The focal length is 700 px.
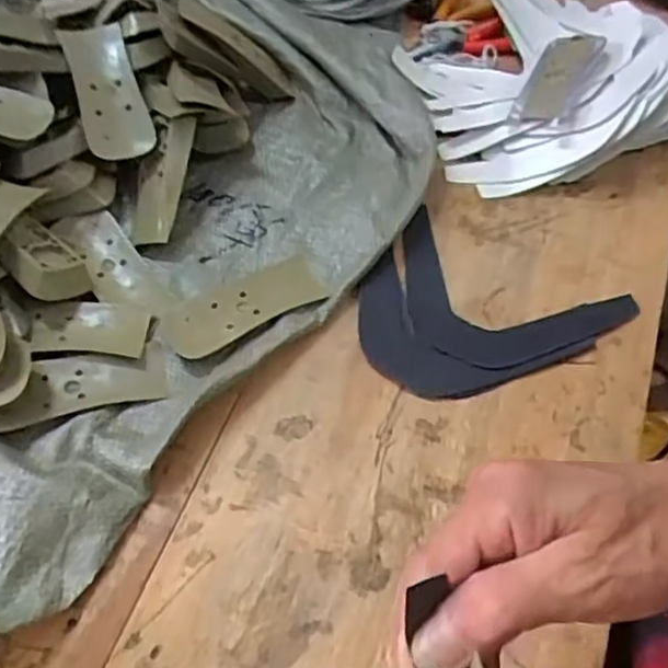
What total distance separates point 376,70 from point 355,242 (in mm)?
154

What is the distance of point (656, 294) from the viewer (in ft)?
1.521

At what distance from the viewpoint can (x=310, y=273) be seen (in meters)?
0.481

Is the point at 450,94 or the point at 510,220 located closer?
the point at 510,220

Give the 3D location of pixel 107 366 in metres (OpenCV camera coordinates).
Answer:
(-0.140, 0.020, 0.439)

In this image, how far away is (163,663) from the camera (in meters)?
0.350

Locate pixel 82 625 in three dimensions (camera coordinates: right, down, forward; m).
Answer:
(-0.131, 0.153, 0.362)

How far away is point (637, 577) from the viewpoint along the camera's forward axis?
0.210 meters

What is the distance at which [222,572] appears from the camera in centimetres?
37.4

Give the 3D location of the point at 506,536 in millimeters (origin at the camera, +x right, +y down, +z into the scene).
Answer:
(55, 65, 221)

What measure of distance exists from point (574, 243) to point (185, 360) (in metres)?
0.281

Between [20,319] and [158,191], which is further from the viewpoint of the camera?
[158,191]

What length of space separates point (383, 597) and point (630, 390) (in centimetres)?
19.7

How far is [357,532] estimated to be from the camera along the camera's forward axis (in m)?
0.383

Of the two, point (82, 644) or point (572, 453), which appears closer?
point (82, 644)

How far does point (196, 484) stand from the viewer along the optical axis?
403 millimetres

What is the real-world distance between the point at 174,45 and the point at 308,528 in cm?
35.1

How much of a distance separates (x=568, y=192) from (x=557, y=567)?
0.372 metres

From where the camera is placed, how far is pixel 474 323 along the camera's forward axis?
0.460 metres

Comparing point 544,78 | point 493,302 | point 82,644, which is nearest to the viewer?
point 82,644

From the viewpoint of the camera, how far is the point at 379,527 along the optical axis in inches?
15.15

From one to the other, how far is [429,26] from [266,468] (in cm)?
42.4

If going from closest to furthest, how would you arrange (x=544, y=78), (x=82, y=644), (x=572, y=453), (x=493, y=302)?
1. (x=82, y=644)
2. (x=572, y=453)
3. (x=493, y=302)
4. (x=544, y=78)
